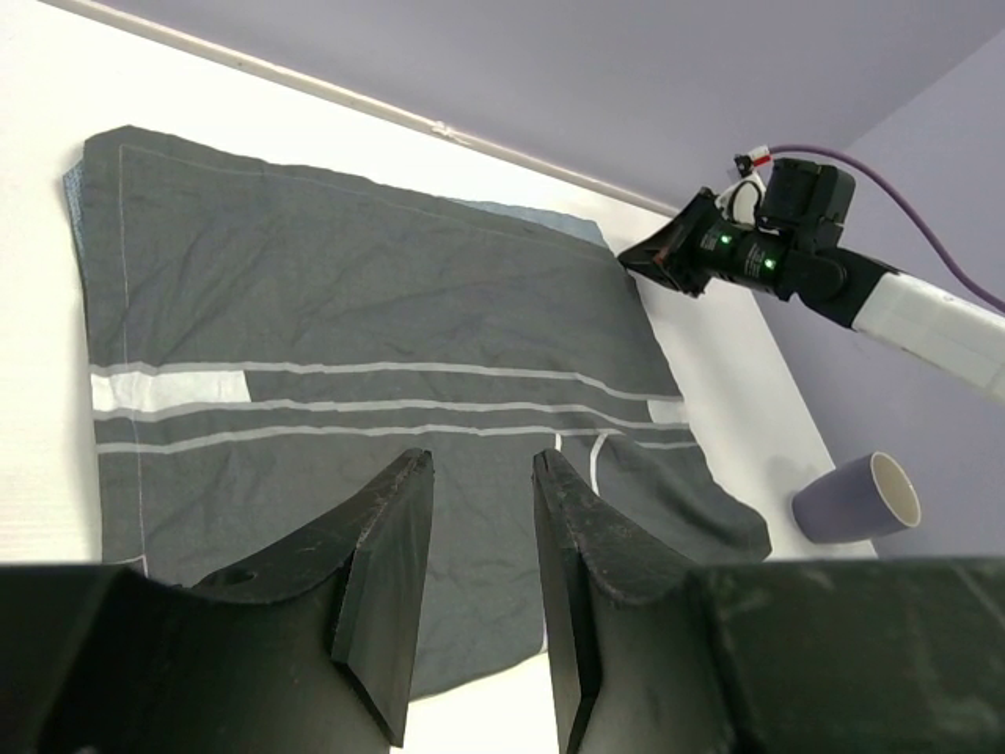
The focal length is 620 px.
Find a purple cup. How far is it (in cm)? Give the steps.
Pixel: (856, 495)
Endpoints: (793, 518), (911, 485)
Size in the image = sqrt((911 - 793)**2 + (518 - 485)**2) = 123 px
True size ~ 12.5 cm
Distance from the camera = focal length * true size / size in the image = 620 * 12.5 / 123 = 63.0 cm
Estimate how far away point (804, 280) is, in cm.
53.7
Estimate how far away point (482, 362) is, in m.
0.528
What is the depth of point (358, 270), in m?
0.504
